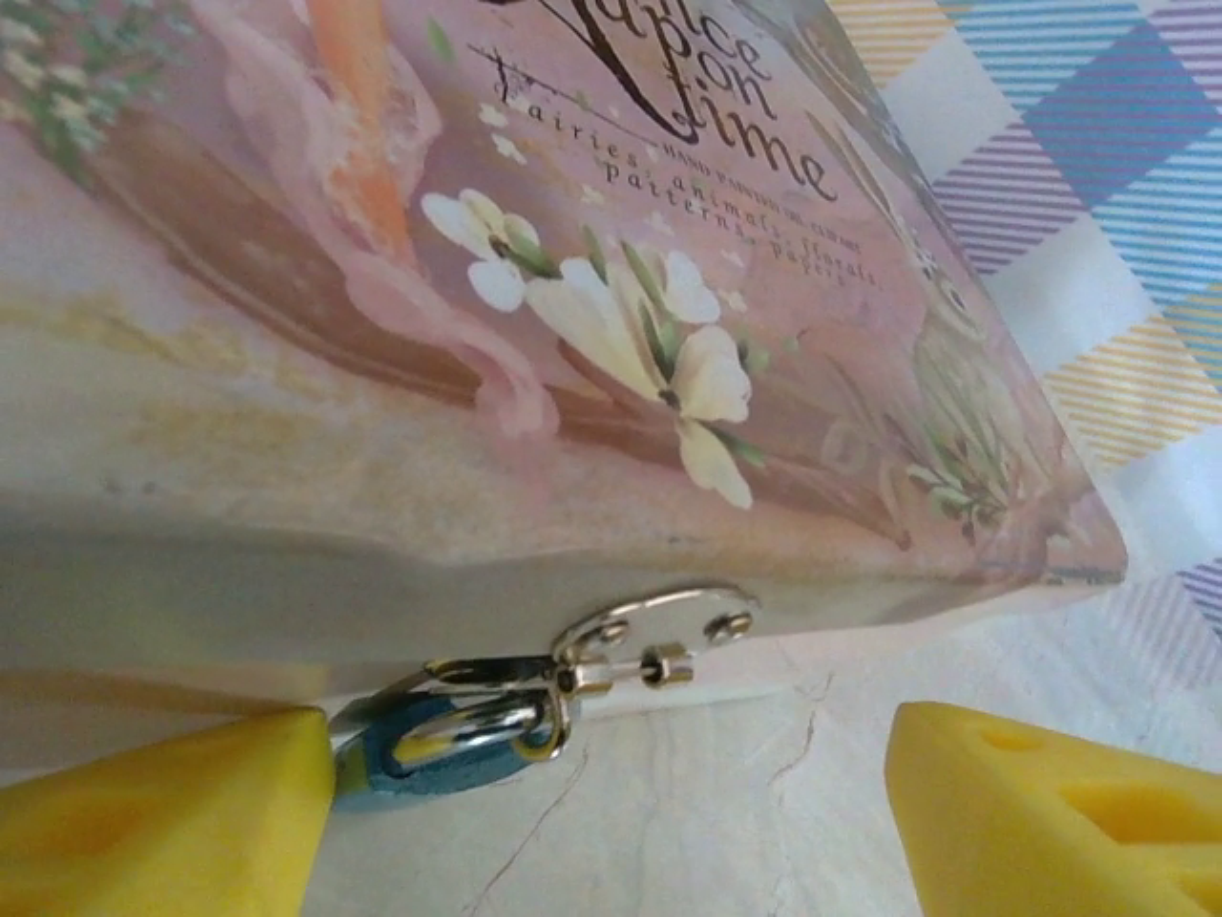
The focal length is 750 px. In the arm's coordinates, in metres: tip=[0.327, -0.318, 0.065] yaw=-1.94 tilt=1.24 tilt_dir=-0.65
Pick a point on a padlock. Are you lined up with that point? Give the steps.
Padlock: pixel (430, 742)
Where the gripper would land if lowered straight down: (429, 819)
Error right in the image ≈ -0.020 m
Error up in the image ≈ -0.002 m
Image right, in the arm's axes = (cos(yaw), sin(yaw)) = (cos(-1.94), sin(-1.94)) = (-0.361, -0.933)
Image up, in the arm's axes = (-sin(yaw), cos(yaw)) = (0.933, -0.361)
Move = error right * image right + error up * image up = -0.020 * (-0.361, -0.933) + (-0.002) * (0.933, -0.361) = (0.005, 0.019) m
New position = tip + move = (0.327, -0.318) + (0.005, 0.019) = (0.332, -0.299) m
Distance to move = sqrt(0.005^2 + 0.019^2) = 0.01965 m
Lined up (within 0.02 m)? 0.01965 < 0.02, so yes
